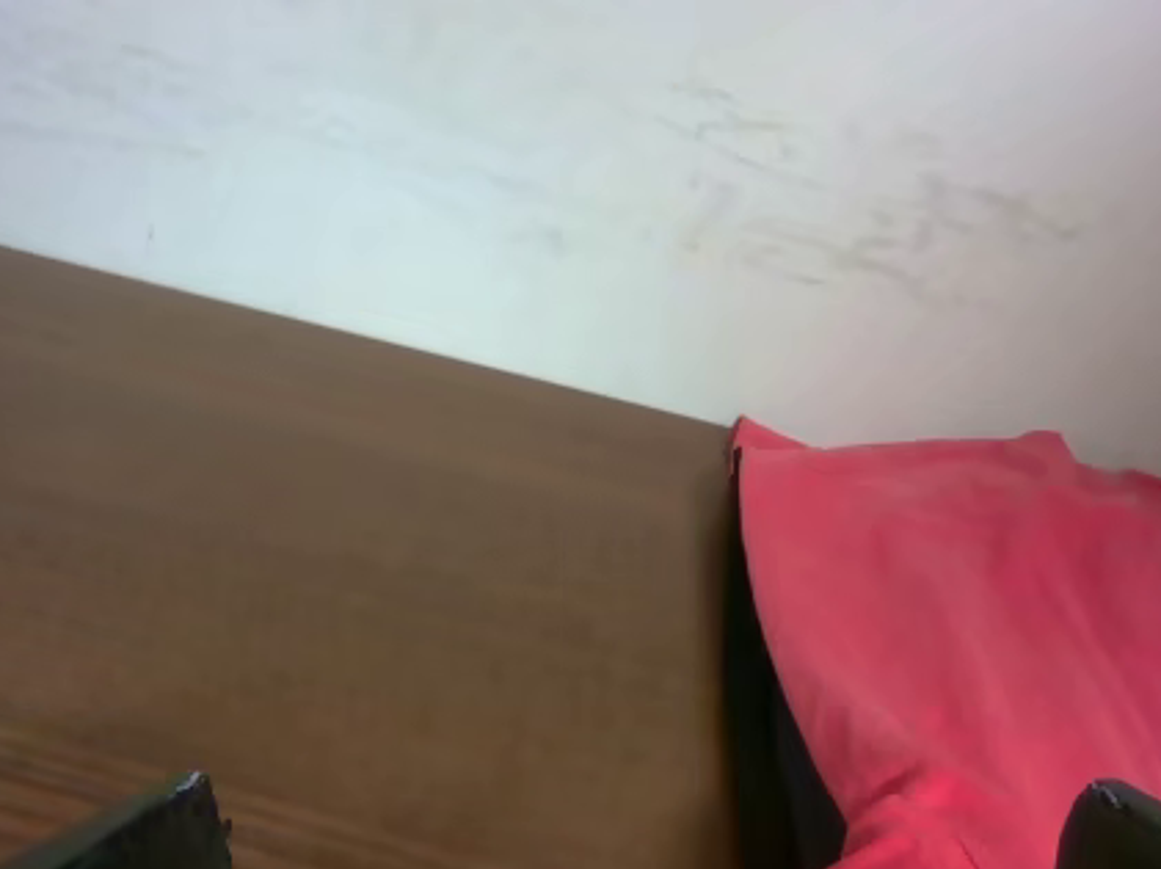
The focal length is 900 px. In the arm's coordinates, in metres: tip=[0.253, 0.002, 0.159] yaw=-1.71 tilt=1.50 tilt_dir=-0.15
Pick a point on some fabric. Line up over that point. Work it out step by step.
Fabric: pixel (1052, 624)
Going straight down, the gripper lands: below the picture
Gap right in the picture ≈ 0.217 m
Gap up in the picture ≈ 0.263 m
Picture right, in the arm's axes = (cos(yaw), sin(yaw)) = (cos(-1.71), sin(-1.71)) = (-0.139, -0.990)
Picture up, in the arm's axes = (-sin(yaw), cos(yaw)) = (0.990, -0.139)
Move = gap right · picture right + gap up · picture up = 0.217 · (-0.139, -0.990) + 0.263 · (0.990, -0.139) = (0.230, -0.251) m
Target = tip + move = (0.253, 0.002) + (0.230, -0.251) = (0.483, -0.249) m
Distance to move = √(0.230² + (-0.251)²) = 0.340 m
Lined up already (within 0.02 m)? 0.340 ≥ 0.02, so no
